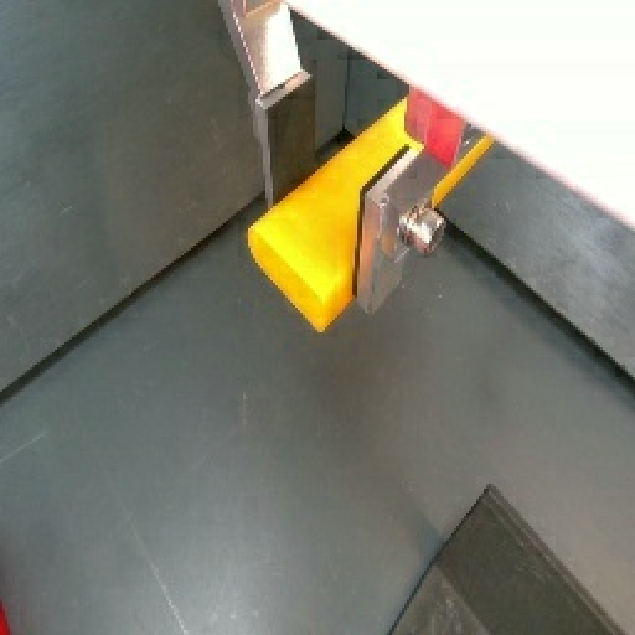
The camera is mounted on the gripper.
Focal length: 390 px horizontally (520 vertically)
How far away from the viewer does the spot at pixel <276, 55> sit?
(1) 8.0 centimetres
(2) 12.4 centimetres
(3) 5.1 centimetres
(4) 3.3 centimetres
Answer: 2
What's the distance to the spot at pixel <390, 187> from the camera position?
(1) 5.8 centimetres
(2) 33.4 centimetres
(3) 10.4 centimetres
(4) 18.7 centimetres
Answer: 3
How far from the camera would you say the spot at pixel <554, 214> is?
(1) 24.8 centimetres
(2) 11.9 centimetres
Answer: 1
